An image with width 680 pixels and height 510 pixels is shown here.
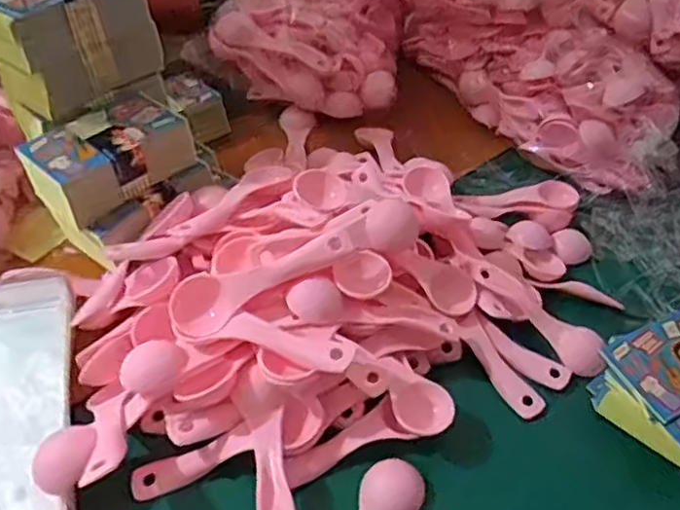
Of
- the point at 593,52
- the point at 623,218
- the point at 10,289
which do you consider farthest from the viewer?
the point at 593,52

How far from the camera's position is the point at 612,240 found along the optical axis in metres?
0.521

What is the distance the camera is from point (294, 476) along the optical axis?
0.401 m

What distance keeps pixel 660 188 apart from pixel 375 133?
264mm

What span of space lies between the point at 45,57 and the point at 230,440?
0.886 feet

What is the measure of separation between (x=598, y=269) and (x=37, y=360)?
0.402 meters

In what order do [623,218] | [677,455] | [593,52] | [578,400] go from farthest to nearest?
[593,52] → [623,218] → [578,400] → [677,455]

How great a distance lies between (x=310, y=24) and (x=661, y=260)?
39.2 centimetres

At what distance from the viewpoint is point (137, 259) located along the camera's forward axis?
447 millimetres

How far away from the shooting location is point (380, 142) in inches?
23.22

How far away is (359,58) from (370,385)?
1.193 ft

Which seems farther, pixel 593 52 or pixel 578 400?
pixel 593 52

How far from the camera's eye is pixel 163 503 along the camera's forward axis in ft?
1.301

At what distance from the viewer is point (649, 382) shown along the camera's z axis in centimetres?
38.6

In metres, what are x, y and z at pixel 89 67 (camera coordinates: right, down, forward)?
(-0.170, -0.130, 0.470)

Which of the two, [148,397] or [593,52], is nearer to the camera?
[148,397]

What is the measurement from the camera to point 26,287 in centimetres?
46.8

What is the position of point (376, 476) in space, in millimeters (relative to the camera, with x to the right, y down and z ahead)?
(23, 129, 392)

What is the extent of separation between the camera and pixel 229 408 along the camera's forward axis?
16.01 inches

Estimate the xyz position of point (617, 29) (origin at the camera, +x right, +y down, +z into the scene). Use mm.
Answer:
(283, -230, 624)

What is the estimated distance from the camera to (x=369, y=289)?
424mm

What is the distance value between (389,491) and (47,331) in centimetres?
24.1

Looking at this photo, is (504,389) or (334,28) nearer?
(504,389)
